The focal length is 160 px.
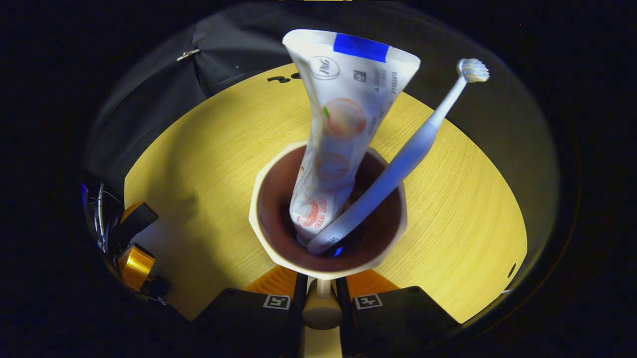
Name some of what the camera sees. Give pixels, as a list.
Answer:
- beige cup (277, 228)

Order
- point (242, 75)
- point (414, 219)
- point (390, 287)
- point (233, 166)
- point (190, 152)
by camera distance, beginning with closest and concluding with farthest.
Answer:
point (390, 287), point (414, 219), point (233, 166), point (190, 152), point (242, 75)

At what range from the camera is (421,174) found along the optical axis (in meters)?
0.19

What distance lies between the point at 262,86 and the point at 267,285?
442 mm

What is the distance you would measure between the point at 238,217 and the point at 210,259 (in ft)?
0.28

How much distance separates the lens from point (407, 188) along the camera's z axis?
0.602 feet

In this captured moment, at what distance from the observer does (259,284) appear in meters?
0.08

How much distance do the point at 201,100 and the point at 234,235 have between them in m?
0.81

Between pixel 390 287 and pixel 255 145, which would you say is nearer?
pixel 390 287

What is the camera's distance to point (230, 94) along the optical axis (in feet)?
1.06

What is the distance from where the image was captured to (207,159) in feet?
0.73

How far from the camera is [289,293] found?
0.234 feet

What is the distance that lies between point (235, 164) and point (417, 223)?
0.26 m

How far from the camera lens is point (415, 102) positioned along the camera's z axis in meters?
0.26

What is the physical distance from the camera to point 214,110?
0.29m

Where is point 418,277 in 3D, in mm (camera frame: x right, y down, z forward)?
(118, 127, 131)

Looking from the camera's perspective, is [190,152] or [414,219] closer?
[414,219]

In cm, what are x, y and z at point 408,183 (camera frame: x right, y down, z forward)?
(11.7, 0.0, 18.7)
